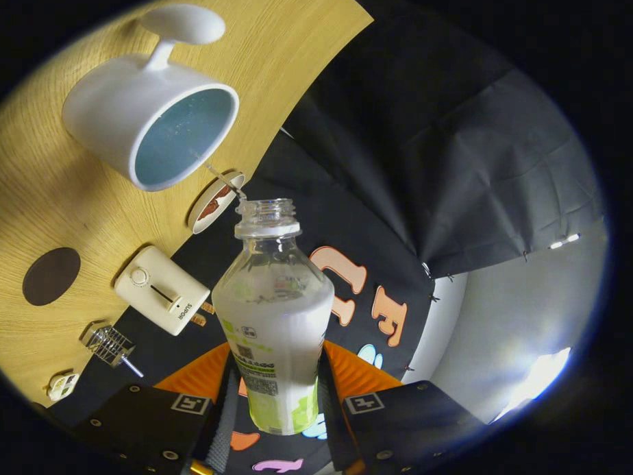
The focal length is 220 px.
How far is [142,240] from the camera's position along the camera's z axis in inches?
11.98

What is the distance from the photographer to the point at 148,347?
398 millimetres

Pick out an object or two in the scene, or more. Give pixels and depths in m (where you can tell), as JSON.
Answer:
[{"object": "dark round coaster", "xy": [51, 275]}, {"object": "cream toaster", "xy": [162, 290], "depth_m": 0.300}, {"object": "white cup", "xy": [146, 119]}, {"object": "clear uncapped bottle", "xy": [274, 301]}, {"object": "small round dish", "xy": [214, 202]}, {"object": "wooden table", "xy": [41, 191]}]

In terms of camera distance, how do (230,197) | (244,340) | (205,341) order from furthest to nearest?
(230,197), (205,341), (244,340)

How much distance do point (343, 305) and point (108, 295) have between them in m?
0.752

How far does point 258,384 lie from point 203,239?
0.607m

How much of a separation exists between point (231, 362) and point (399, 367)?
1207mm

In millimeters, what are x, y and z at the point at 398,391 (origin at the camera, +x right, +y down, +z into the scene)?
(39, 72, 68)

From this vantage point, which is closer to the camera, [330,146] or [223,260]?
[223,260]

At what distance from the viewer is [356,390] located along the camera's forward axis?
0.078 metres

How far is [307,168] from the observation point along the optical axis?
3.236ft

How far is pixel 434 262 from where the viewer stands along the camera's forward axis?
1374mm

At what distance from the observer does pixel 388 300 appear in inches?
40.08

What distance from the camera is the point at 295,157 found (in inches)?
38.17

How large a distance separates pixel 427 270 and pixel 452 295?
1.157m

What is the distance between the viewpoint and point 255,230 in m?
0.091

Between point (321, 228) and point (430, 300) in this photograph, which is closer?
point (321, 228)

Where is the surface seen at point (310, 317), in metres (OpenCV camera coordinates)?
(-0.002, 0.037, 0.087)
